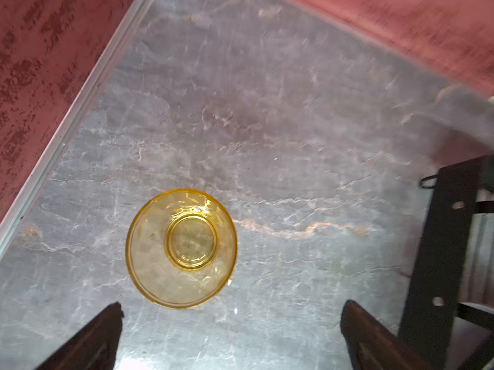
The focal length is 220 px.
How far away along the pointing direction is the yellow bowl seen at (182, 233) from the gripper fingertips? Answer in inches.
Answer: Roughly 5.8 inches.
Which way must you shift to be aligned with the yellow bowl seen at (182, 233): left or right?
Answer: Left.
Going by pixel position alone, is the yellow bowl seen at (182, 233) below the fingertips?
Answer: No.
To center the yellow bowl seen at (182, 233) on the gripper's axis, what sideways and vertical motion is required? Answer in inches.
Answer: Left: 2.1 inches, down: 2.8 inches.
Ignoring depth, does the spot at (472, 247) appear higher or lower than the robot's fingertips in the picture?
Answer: Higher.
